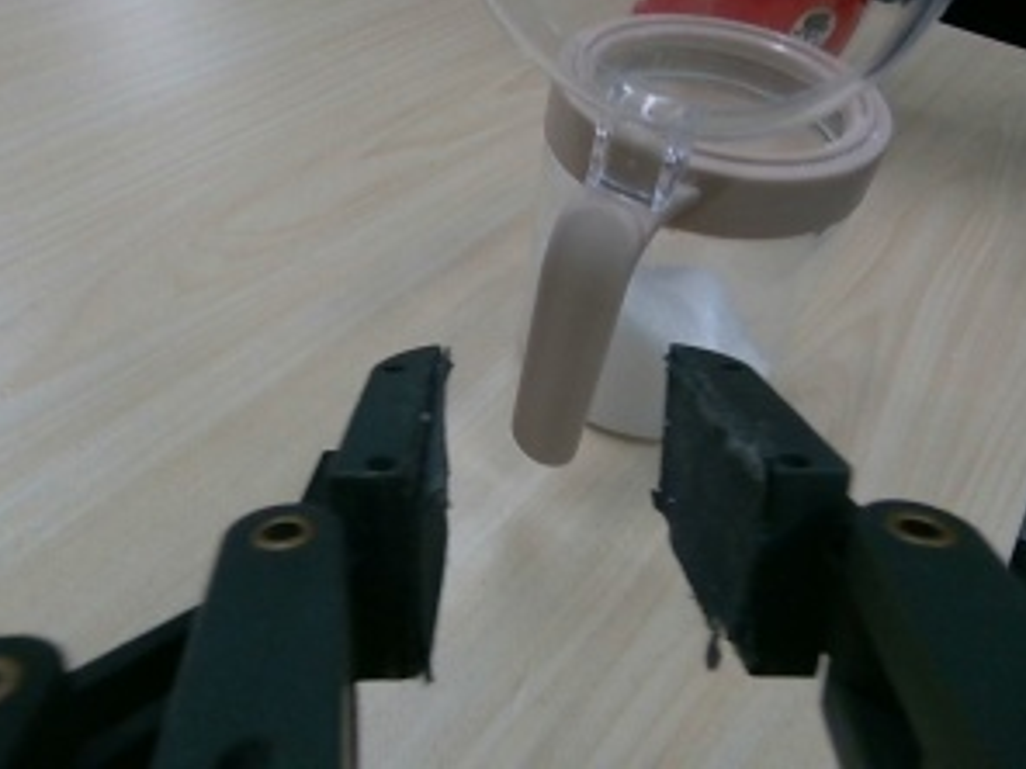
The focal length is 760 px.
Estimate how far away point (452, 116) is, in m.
0.339
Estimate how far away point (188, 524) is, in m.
0.189
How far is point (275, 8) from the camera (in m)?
0.403
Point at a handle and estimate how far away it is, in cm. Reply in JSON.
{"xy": [604, 230], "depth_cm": 14.4}
